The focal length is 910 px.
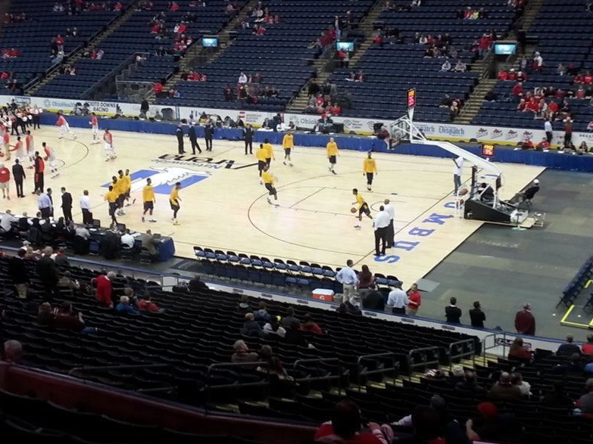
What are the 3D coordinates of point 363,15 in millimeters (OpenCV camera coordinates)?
(3359, -10335, 45248)

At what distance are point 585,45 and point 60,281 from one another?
27.8 metres

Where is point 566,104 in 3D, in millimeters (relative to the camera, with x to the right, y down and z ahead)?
(10500, -4582, 35718)

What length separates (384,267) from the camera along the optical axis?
23.3 meters

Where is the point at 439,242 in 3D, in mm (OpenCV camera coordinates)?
(3907, 548, 25156)

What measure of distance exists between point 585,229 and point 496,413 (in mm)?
18083

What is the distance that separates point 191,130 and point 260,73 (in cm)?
879

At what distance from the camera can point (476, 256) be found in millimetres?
24062

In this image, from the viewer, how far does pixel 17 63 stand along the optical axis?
49.6 meters

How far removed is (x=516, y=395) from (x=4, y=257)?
1417cm

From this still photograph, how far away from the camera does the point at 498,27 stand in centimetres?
4108

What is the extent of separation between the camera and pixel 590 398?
10358 millimetres

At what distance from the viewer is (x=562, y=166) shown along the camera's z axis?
3230cm

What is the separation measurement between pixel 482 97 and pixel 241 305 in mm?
22933

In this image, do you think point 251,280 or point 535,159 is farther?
point 535,159

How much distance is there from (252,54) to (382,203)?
18.9m

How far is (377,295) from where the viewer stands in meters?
20.1

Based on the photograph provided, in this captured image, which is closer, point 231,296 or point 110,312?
point 110,312

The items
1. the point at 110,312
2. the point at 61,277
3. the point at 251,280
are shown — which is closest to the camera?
the point at 110,312

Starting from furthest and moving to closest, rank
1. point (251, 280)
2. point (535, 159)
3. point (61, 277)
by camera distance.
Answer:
1. point (535, 159)
2. point (251, 280)
3. point (61, 277)

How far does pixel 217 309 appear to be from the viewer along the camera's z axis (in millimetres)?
17431

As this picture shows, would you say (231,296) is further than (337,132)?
No

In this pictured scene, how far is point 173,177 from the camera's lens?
2940cm
